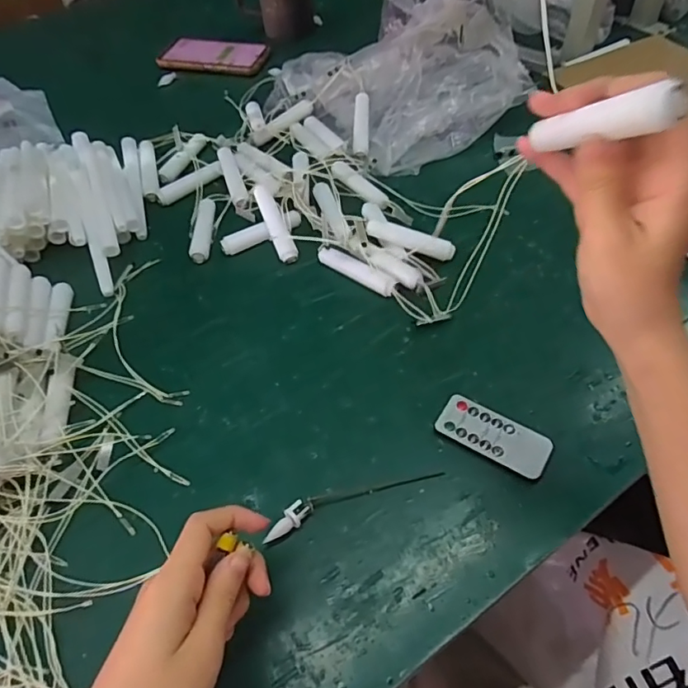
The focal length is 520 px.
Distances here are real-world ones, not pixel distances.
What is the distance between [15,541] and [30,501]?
0.092 ft

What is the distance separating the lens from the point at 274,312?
1.654 feet

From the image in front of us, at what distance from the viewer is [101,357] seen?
18.47 inches

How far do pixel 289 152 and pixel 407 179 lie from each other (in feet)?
0.49

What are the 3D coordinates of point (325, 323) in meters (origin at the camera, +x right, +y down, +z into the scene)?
(-0.018, -0.019, 0.493)

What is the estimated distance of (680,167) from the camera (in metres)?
0.24

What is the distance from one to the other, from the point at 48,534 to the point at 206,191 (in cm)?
41.3

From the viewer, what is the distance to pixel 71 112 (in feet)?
2.90

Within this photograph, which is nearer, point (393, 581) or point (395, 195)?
point (393, 581)

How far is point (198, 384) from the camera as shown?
1.504 ft

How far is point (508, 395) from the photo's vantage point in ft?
1.42

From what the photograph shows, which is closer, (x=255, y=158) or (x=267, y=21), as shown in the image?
(x=255, y=158)

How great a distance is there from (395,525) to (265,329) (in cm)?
21.6

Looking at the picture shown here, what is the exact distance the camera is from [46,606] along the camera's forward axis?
35.6cm

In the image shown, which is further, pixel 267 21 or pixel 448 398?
pixel 267 21

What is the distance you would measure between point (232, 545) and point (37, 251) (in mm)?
441

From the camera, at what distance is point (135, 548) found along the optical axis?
0.38 metres

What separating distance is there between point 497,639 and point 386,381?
500 millimetres

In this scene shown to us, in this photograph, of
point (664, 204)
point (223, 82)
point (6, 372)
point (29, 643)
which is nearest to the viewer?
point (664, 204)

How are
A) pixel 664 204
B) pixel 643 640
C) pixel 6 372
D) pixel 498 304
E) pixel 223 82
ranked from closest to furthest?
pixel 664 204 < pixel 6 372 < pixel 498 304 < pixel 643 640 < pixel 223 82

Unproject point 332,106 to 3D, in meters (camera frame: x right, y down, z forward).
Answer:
(-0.016, -0.309, 0.679)

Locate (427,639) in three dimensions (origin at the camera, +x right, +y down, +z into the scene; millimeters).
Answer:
(53, 186, 328)

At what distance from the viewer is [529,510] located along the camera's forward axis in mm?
374
